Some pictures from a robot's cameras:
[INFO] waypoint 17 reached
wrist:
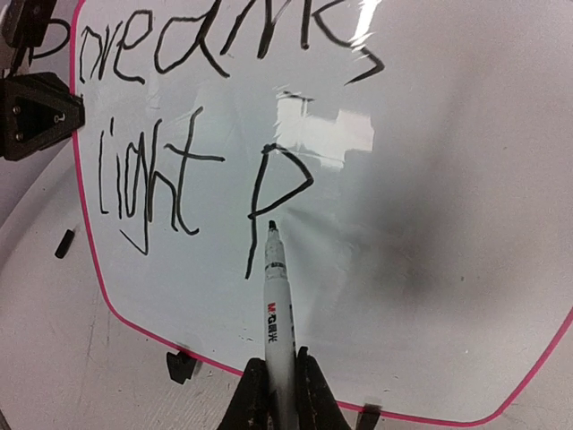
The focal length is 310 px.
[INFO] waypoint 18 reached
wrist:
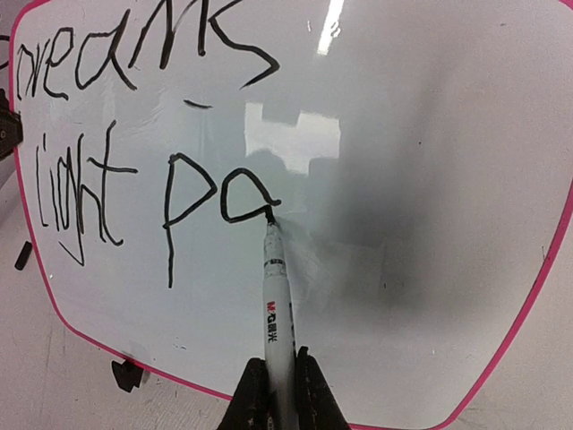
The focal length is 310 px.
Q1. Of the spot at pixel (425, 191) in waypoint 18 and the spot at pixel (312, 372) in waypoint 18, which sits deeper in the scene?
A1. The spot at pixel (425, 191) in waypoint 18.

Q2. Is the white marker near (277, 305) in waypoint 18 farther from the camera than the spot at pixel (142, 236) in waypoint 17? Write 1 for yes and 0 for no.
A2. 0

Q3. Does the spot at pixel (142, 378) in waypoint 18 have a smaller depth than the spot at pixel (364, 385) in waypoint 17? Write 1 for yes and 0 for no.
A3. 0

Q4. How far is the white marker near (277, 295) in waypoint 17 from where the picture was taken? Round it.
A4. 0.10 metres.

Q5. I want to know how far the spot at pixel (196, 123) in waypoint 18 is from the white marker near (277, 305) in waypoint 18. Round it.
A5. 0.08 metres.

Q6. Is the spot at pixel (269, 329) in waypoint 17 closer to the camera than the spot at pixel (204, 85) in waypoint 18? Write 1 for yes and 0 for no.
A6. 1

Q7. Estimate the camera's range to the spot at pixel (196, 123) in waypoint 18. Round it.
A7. 0.13 metres.

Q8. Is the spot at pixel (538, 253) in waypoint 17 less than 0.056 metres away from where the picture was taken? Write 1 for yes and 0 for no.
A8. 0

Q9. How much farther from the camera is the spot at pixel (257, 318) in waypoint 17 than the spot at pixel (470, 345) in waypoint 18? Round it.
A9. 0.05 metres.

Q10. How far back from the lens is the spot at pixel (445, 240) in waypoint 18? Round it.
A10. 0.12 metres.

